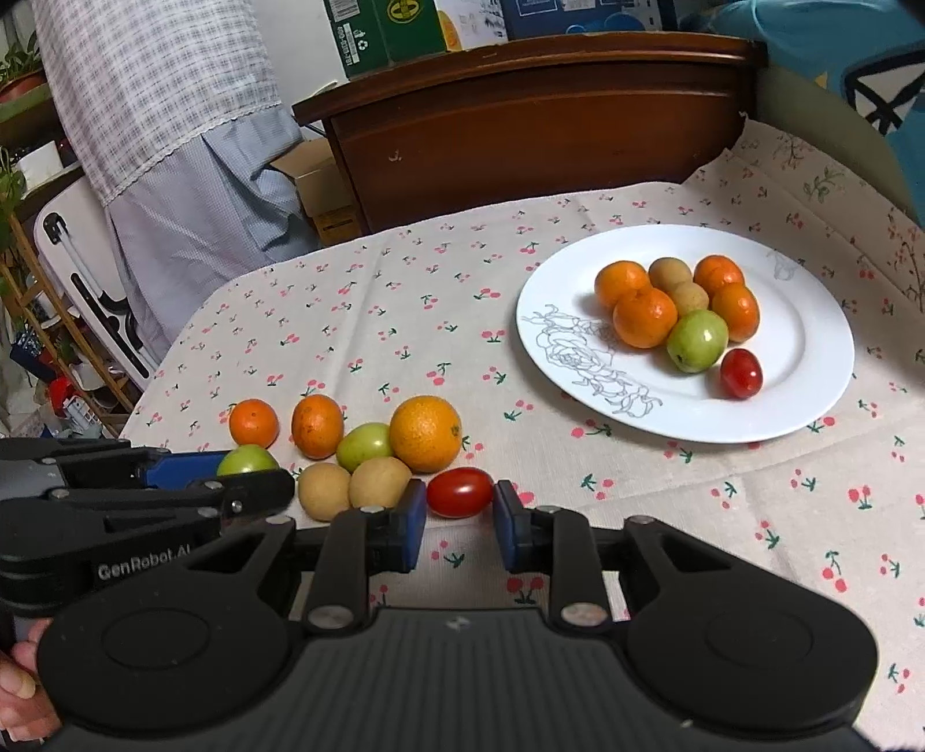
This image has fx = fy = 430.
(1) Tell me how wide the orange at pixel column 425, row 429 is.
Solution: Maybe 31 millimetres.
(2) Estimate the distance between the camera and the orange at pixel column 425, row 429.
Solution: I'd say 178 millimetres.
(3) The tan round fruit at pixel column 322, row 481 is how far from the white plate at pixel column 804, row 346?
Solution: It comes to 256 millimetres.
